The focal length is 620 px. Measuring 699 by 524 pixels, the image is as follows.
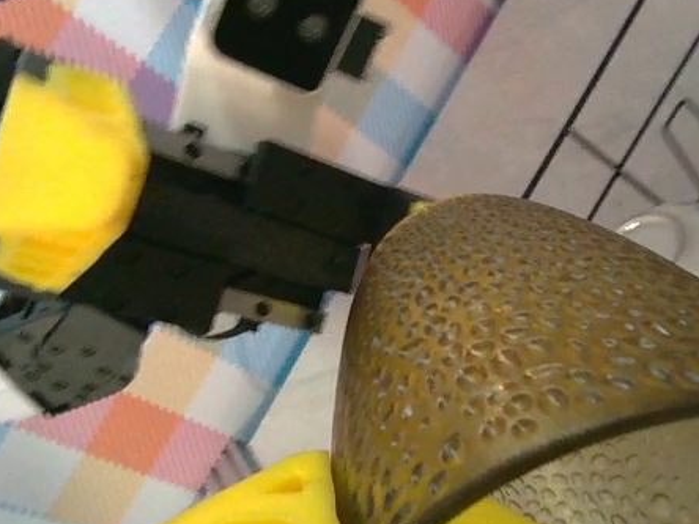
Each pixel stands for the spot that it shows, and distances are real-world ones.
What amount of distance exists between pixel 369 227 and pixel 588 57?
49.8 centimetres

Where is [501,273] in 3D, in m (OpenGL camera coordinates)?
(0.021, -0.002, -0.088)

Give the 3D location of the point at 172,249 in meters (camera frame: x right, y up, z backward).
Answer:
(-0.057, 0.004, -0.197)

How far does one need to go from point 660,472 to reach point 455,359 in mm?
66

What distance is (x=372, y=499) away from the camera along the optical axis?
6.9 centimetres

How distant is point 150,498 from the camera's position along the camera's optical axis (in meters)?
0.791

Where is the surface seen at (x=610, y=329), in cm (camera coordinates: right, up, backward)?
(3.0, -0.8, -7.0)

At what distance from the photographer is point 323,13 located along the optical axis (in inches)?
7.87

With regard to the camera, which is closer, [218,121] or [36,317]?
[218,121]

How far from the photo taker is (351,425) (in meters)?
0.083

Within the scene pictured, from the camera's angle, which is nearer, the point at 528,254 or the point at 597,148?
the point at 528,254

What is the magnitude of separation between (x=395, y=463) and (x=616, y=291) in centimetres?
3.5

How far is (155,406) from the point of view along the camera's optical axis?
2.530 feet

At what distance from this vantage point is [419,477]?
65mm

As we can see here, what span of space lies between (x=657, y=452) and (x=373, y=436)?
68mm

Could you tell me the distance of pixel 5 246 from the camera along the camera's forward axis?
12.7 centimetres

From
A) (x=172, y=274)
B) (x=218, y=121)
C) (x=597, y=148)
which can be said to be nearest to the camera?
(x=172, y=274)

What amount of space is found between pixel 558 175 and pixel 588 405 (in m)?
0.543

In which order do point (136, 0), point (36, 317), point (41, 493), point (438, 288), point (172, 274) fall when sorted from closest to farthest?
point (438, 288) < point (172, 274) < point (36, 317) < point (136, 0) < point (41, 493)

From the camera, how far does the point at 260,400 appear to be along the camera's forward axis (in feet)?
2.736

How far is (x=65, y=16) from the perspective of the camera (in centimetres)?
65.4

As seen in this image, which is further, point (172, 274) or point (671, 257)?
point (671, 257)
